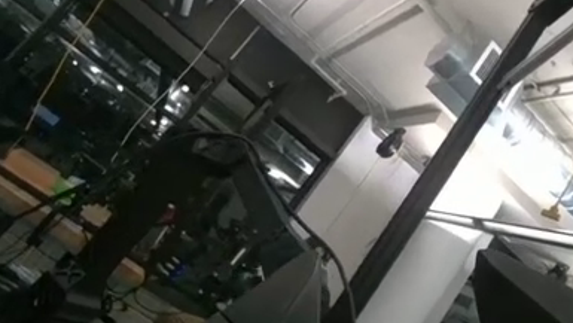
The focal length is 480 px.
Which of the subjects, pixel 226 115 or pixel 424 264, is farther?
pixel 226 115

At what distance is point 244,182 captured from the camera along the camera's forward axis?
24.88 inches

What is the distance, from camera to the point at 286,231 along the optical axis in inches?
22.49

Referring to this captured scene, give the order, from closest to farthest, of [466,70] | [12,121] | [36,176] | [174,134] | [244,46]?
[174,134] → [36,176] → [466,70] → [12,121] → [244,46]

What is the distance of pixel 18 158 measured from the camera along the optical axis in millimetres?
2392

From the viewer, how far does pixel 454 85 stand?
328.8cm

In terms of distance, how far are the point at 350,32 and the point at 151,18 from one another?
2021 millimetres

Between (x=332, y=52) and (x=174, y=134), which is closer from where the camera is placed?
(x=174, y=134)

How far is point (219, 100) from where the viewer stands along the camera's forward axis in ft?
16.984

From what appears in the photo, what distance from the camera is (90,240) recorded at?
680 millimetres

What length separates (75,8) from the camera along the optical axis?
191.55 inches

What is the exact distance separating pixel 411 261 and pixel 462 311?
74.4 cm

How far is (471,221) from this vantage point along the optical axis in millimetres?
4300

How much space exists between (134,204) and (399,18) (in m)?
3.339

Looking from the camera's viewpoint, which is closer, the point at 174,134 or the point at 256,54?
the point at 174,134

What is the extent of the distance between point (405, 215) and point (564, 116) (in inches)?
120.69

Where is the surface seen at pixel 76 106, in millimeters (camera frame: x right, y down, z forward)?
(-1908, -500, 4816)

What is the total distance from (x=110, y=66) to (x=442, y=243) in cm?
368.3

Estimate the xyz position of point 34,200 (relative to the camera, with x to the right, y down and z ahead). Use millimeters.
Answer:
(-930, 149, 1958)

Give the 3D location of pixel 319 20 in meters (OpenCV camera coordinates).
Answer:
(0.321, -1.316, 4.572)

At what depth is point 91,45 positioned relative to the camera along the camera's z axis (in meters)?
4.884

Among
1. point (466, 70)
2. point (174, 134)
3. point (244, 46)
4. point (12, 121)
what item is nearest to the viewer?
point (174, 134)

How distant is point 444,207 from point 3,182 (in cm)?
373.3
